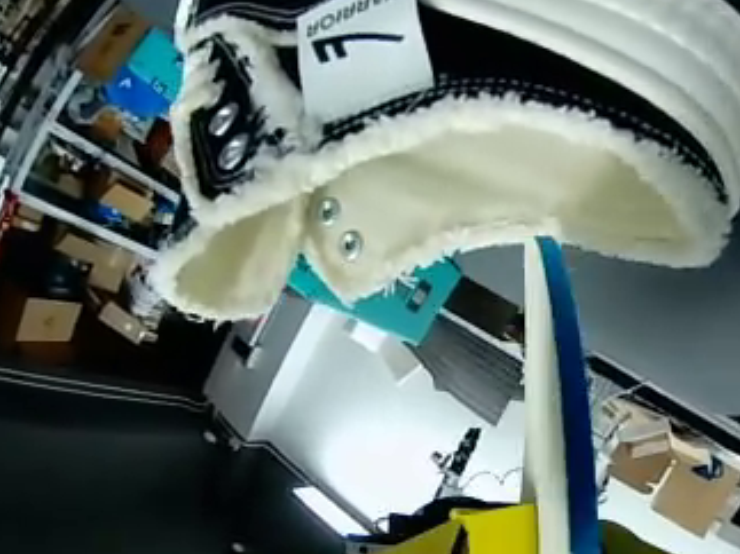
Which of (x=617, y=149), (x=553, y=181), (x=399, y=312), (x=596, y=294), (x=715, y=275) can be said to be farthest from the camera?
(x=399, y=312)

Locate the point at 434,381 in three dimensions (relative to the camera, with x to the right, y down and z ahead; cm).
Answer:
(45.1, 74.6, 337.7)

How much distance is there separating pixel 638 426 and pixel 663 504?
0.37 meters

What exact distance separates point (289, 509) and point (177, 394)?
4.885ft

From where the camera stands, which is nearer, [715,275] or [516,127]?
[516,127]

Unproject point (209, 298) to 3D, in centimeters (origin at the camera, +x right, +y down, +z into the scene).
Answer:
(-6.4, 0.7, 18.4)

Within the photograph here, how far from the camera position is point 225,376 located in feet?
14.21

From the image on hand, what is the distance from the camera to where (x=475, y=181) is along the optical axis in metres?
0.15

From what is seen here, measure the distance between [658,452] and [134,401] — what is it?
4073mm

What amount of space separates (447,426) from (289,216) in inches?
131.98

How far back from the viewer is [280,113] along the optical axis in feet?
0.40

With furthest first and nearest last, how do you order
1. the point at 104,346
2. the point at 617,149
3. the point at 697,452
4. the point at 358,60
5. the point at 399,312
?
the point at 104,346
the point at 697,452
the point at 399,312
the point at 358,60
the point at 617,149

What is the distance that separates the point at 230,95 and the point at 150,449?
4221mm

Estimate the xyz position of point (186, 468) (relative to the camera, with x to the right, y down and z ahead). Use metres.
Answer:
(-1.710, 1.553, 3.798)

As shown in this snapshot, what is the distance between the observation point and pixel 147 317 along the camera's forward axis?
10.377 feet

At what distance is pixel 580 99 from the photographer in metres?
0.09

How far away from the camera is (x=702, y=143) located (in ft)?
0.26

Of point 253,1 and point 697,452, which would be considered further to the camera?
point 697,452

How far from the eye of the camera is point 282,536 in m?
3.56

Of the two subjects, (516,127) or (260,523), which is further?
(260,523)

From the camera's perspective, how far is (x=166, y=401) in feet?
13.54

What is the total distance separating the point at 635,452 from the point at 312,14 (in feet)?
5.70

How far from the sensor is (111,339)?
343.6cm
